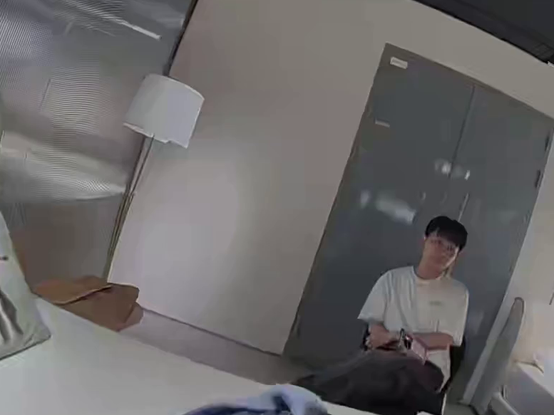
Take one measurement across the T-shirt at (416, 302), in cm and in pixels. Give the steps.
Real span ≈ 45.7 cm
Opposite edges: (370, 292), (466, 313)
Span in the image = √((466 − 370)² + (313 − 292)²) = 98 px
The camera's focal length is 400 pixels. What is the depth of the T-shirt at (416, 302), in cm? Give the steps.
Distance = focal length × real span / span in the image = 400 × 45.7 / 98 = 186.5 cm
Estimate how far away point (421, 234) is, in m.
2.73
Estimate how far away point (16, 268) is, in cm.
88.8
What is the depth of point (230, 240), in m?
2.68
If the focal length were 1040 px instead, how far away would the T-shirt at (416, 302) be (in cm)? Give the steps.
Distance = focal length × real span / span in the image = 1040 × 45.7 / 98 = 485.0 cm
